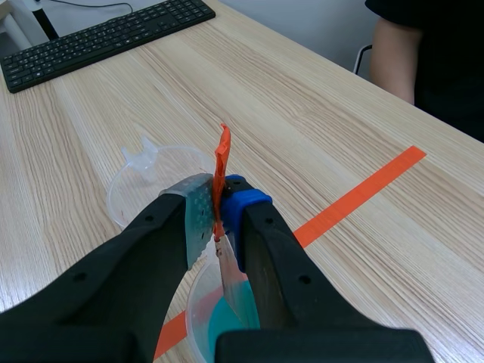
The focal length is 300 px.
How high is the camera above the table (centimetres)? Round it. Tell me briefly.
The lens's height over the table is 28 cm.

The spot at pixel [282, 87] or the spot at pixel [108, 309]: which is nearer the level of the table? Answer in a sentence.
Of the spot at pixel [282, 87] and the spot at pixel [108, 309], the spot at pixel [282, 87] is lower.

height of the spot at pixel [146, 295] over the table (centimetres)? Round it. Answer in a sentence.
Relative to the table, the height of the spot at pixel [146, 295] is 20 cm.

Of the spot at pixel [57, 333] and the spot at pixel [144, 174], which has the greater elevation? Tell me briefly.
The one that's higher is the spot at pixel [57, 333].

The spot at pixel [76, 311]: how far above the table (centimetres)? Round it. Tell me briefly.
The spot at pixel [76, 311] is 23 cm above the table.

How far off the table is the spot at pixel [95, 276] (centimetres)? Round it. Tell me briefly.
The spot at pixel [95, 276] is 22 cm above the table.

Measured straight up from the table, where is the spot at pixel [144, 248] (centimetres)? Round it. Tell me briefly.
The spot at pixel [144, 248] is 21 cm above the table.

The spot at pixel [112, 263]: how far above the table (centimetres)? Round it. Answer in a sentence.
Measured up from the table, the spot at pixel [112, 263] is at 22 cm.

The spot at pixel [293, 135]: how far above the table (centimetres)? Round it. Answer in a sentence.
Measured up from the table, the spot at pixel [293, 135] is at 0 cm.

